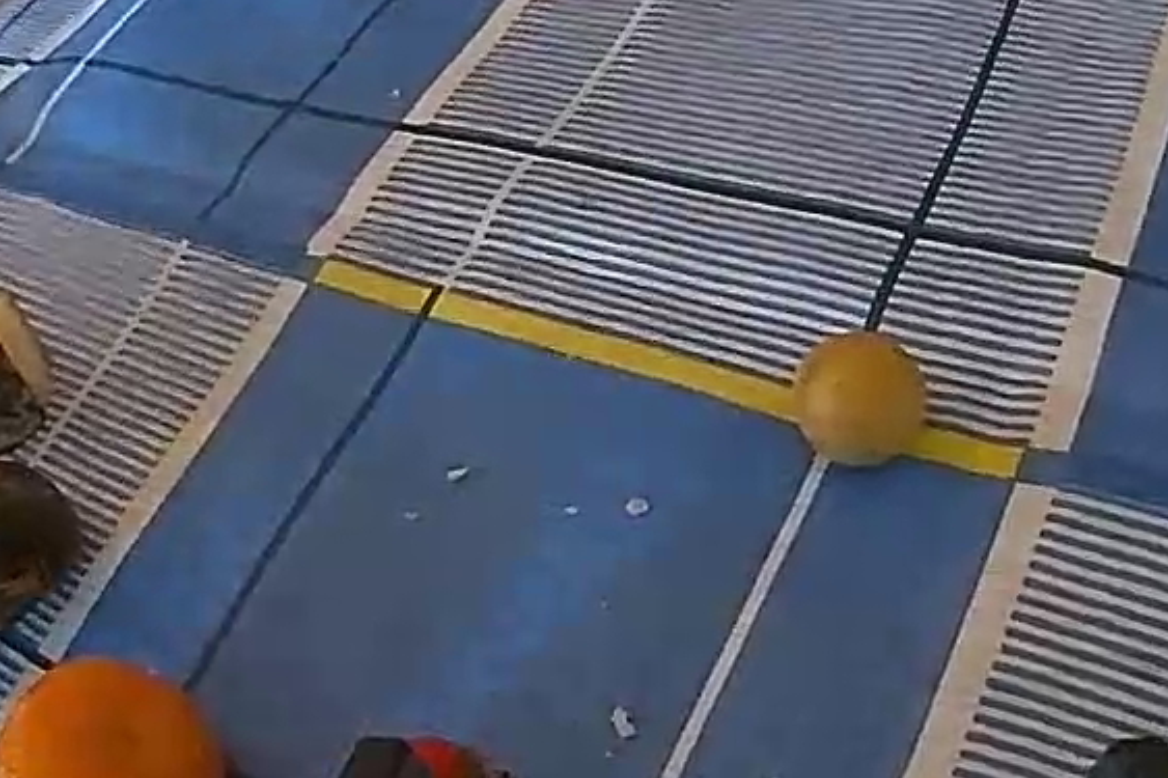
is the yellowish round fruit at pixel (861, 395) narrow enough for a gripper opening of 1 centimetre? -> no
which direction does the yellowish round fruit at pixel (861, 395) have to move sideways to be centered in the pic? -> left
